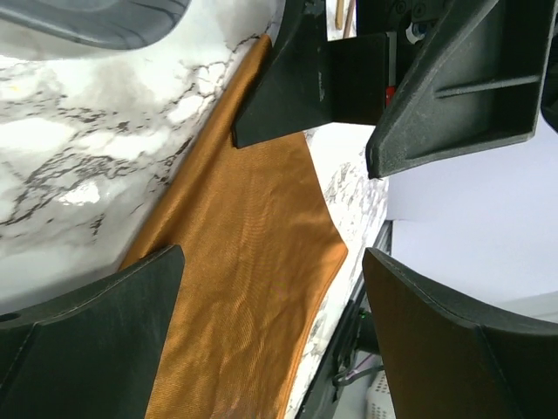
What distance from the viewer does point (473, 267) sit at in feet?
2.385

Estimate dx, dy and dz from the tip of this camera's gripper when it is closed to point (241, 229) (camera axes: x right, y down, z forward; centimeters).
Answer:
(-1.7, -1.0, 5.2)

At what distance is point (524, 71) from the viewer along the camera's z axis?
133 millimetres

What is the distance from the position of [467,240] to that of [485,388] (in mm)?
736

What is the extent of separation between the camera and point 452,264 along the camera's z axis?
74.5cm

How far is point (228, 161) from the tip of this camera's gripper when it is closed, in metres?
0.059

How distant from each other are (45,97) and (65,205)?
0.032 metres

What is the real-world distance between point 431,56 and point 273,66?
0.092 meters

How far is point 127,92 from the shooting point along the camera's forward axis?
122mm

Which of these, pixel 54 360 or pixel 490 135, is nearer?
pixel 54 360

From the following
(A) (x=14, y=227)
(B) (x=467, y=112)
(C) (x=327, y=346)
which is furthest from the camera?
(C) (x=327, y=346)

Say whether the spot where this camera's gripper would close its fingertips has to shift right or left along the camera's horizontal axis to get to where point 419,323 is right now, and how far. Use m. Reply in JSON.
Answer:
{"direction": "right", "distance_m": 0.043}

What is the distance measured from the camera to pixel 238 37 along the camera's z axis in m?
0.178

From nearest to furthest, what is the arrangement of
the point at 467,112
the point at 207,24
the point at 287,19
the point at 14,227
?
1. the point at 14,227
2. the point at 467,112
3. the point at 207,24
4. the point at 287,19

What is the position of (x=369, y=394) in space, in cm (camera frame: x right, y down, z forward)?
(20.5, 42.1, 78.8)

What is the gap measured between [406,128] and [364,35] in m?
0.104

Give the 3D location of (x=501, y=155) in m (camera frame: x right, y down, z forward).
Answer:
(0.401, -0.105, 0.615)

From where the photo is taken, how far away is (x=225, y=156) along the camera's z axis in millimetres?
175

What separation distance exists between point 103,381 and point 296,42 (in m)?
0.180

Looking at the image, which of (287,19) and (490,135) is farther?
(287,19)

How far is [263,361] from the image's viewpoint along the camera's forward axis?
25.1 cm

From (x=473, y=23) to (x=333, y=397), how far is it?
0.494 metres

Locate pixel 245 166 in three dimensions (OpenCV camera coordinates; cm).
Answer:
(-2.0, -2.7, 19.5)

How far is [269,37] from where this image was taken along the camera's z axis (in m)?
0.193

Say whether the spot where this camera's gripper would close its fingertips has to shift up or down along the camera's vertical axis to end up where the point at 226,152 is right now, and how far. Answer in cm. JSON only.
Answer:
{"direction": "up", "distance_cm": 5.0}

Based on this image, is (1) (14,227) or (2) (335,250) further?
(2) (335,250)

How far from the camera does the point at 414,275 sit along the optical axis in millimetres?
108
